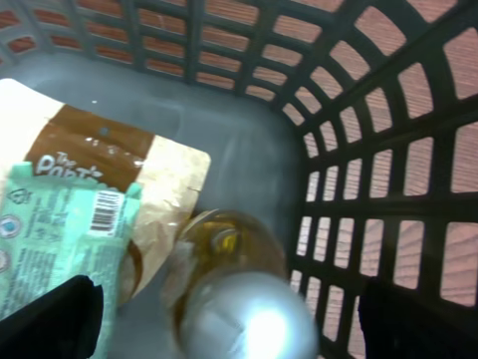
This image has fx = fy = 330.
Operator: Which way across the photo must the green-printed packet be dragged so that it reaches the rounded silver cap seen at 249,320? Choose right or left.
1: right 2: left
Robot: 1: right
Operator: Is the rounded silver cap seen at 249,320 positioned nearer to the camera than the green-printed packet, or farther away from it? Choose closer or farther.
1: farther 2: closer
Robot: 2: closer
